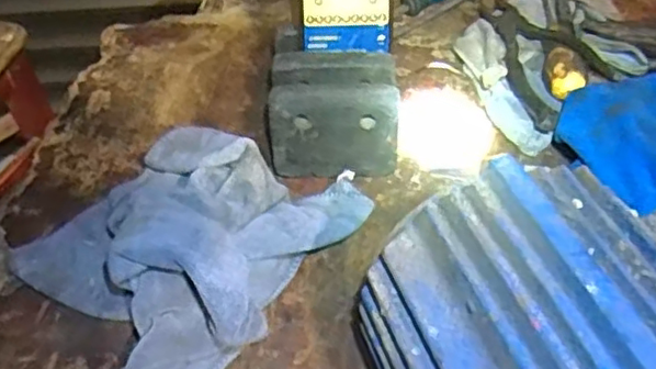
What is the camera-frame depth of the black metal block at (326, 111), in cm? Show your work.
Edge pixels: (291, 28), (291, 177)
Real span parallel to the image plane: about 12.5 cm
Span in the image = 177 - 28 = 149 px
Focal length: about 680 px
Distance = focal length * real span / span in the image = 680 * 12.5 / 149 = 57.0 cm
